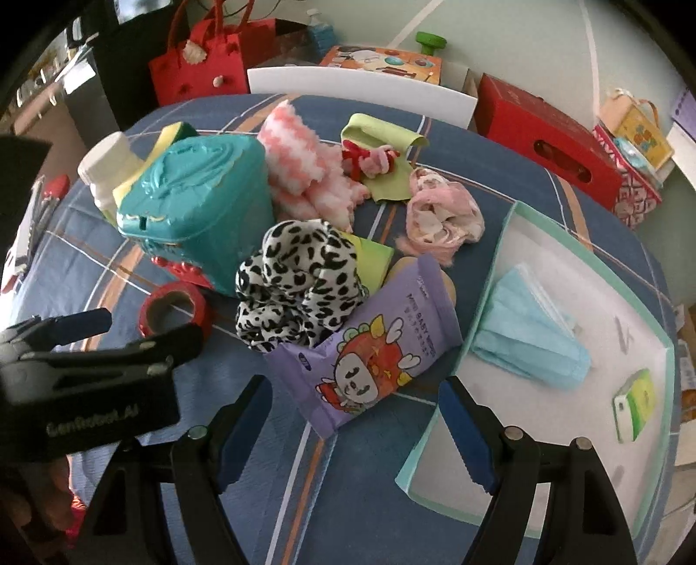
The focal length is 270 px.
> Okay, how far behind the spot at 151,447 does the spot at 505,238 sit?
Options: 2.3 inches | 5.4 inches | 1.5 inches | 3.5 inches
5.4 inches
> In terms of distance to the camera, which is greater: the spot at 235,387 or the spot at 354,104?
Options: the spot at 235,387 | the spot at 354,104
the spot at 354,104
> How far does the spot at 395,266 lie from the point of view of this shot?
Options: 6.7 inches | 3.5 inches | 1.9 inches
6.7 inches
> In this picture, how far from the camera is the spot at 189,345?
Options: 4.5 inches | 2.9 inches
4.5 inches
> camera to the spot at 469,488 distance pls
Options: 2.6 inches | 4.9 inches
4.9 inches
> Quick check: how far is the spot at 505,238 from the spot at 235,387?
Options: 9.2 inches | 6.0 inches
9.2 inches
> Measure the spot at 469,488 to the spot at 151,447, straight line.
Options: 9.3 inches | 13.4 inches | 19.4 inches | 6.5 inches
6.5 inches
